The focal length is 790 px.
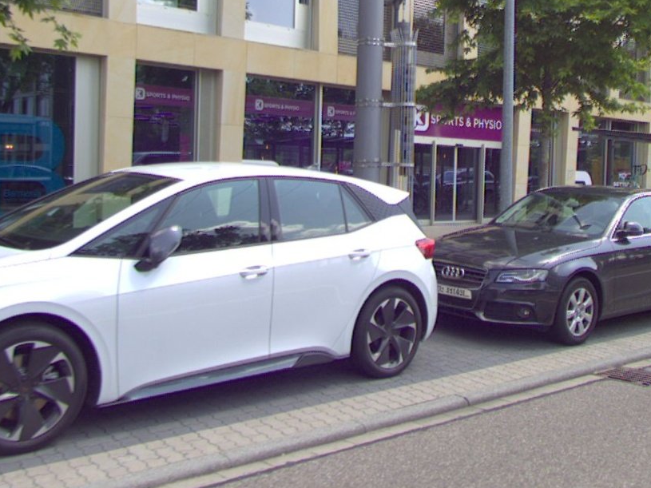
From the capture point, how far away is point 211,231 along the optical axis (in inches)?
233

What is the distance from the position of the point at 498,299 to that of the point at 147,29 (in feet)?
36.6

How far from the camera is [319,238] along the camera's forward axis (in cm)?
562

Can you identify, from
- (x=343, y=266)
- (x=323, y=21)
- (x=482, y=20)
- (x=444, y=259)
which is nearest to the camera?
(x=343, y=266)

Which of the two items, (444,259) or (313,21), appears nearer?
(444,259)

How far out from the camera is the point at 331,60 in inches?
753

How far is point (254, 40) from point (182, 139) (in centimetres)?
274

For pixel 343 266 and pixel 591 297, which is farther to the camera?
pixel 591 297

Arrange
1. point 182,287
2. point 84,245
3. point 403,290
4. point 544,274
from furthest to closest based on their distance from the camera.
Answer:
point 544,274
point 403,290
point 182,287
point 84,245

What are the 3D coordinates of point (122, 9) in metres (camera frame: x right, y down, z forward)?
(-4.06, -4.51, 15.60)

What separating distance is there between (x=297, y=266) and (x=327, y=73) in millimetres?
14270

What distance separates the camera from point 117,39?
15581 mm

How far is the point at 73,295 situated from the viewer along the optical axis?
4.44 metres

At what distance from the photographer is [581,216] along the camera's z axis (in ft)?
31.4

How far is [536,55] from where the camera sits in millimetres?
14720

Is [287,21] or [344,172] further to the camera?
[287,21]

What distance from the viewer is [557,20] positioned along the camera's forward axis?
14400 millimetres

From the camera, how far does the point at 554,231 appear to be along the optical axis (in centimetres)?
804

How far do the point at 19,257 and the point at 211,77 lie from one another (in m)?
13.6

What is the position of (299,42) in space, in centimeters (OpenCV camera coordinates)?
(-64, -469, 1890)

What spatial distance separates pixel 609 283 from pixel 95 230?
5200 mm

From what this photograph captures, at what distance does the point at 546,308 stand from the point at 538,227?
1.45 metres

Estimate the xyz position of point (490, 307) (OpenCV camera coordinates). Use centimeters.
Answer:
(151, 56, 736)
